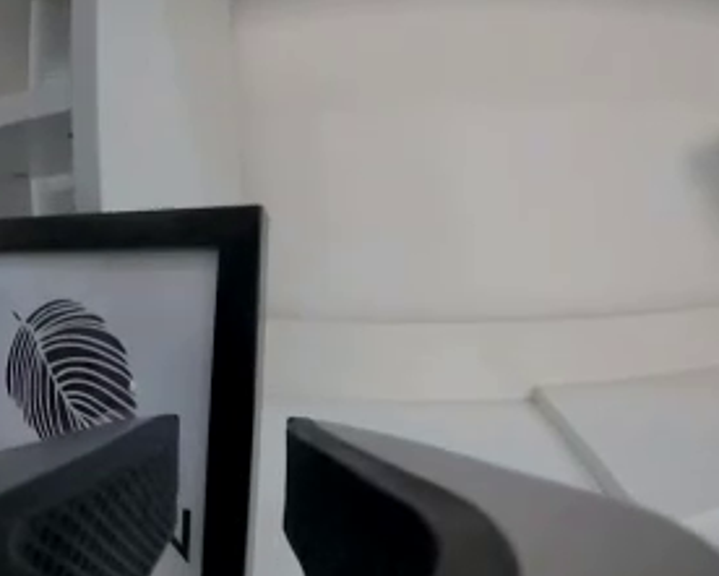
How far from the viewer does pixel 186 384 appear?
11.9 centimetres

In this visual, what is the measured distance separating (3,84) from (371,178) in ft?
1.413

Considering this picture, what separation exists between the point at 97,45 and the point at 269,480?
294 millimetres

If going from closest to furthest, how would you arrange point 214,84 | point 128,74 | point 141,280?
point 141,280 < point 128,74 < point 214,84

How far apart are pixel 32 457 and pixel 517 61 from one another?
45.9 cm

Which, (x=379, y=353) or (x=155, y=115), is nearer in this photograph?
(x=155, y=115)

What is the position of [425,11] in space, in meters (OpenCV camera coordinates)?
(0.082, -0.269, 0.350)

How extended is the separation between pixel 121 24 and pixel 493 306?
15.40 inches

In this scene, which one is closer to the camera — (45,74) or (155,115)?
(155,115)

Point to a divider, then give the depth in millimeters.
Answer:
(157,48), 177 millimeters

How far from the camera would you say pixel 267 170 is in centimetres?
37.7

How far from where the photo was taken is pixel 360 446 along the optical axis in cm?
9.8

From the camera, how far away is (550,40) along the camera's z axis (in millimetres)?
360

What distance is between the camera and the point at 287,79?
1.180ft

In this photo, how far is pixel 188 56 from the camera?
0.223m

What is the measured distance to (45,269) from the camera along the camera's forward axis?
0.115 m

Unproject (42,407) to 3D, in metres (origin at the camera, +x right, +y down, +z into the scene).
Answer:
(-0.110, 0.049, 0.111)

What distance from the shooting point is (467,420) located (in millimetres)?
372
